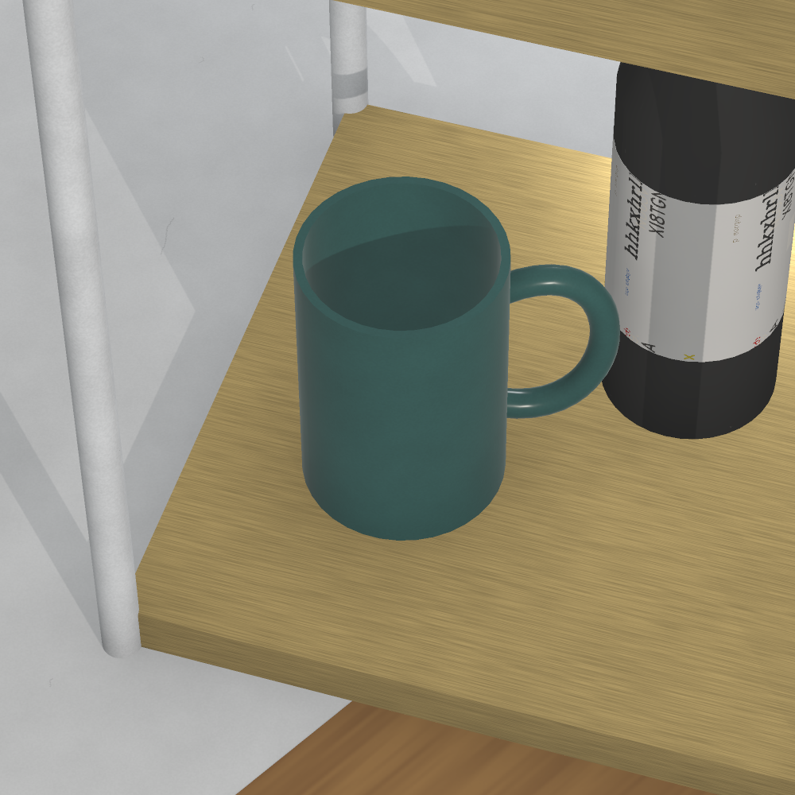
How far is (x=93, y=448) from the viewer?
1.052 m

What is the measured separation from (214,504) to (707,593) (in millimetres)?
165

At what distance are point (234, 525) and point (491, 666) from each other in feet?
0.332

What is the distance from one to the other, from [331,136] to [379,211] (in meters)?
0.175

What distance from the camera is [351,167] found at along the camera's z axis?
4.107ft

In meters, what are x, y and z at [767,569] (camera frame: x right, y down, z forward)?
(0.120, 0.056, 1.135)

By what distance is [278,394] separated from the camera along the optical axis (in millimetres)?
1184

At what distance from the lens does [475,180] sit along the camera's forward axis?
1247mm

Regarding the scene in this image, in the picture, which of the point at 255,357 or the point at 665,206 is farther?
the point at 255,357

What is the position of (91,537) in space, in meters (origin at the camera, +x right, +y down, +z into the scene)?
(-0.095, 0.044, 1.090)

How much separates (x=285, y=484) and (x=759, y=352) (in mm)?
163

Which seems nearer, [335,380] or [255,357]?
[335,380]

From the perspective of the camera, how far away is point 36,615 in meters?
1.147

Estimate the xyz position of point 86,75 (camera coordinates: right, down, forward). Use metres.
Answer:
(-0.117, -0.121, 1.308)

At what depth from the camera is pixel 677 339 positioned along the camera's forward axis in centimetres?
113.2

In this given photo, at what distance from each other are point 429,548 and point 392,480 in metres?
0.034

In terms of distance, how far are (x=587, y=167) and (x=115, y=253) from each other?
0.172 meters

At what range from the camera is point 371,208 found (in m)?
1.114

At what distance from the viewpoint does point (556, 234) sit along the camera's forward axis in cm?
123.0

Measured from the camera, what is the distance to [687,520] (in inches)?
45.19

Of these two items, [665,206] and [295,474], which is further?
[295,474]
